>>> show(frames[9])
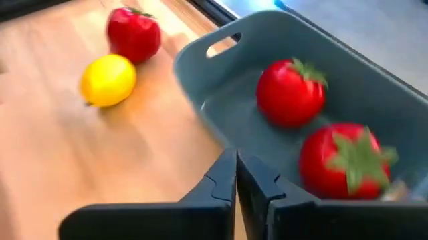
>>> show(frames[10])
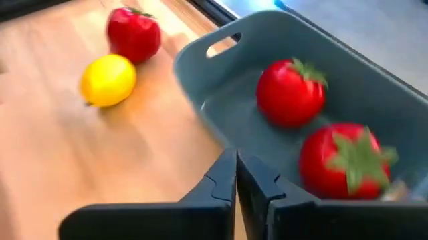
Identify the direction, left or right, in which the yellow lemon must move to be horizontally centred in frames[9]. right
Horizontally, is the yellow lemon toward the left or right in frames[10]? left
